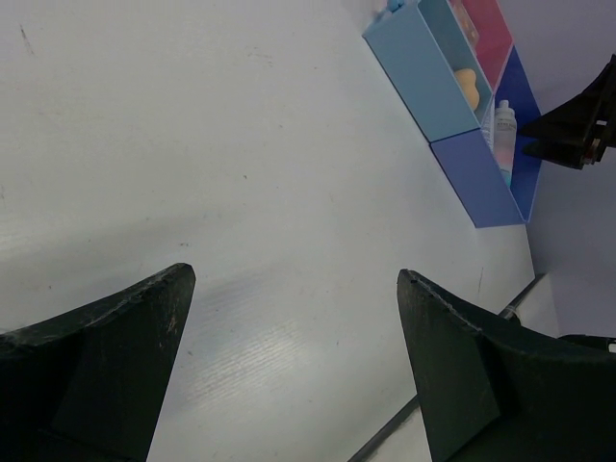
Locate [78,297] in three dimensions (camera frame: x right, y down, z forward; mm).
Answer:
(-138, 38, 224)

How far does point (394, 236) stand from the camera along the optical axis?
1.440ft

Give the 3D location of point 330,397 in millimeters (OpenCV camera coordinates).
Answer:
(21, 151, 350)

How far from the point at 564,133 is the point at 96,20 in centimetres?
52.5

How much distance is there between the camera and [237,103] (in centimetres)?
31.3

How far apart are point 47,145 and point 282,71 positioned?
8.17 inches

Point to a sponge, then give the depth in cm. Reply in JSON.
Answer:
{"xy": [466, 88], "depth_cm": 46.3}

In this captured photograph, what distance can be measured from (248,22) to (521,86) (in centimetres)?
48.1

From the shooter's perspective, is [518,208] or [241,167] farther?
[518,208]

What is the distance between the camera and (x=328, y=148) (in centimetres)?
38.1

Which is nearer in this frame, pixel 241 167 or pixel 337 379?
pixel 241 167

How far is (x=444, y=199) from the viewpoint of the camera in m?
0.52

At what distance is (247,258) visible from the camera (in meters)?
0.30

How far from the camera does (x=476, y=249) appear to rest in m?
0.58

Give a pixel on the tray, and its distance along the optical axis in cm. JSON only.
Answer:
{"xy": [423, 88], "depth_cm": 45.0}

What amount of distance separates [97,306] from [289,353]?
242 millimetres

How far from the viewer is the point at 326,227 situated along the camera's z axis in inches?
14.47

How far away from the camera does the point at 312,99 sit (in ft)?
1.22

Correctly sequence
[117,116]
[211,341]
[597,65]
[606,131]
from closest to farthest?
[117,116]
[211,341]
[606,131]
[597,65]
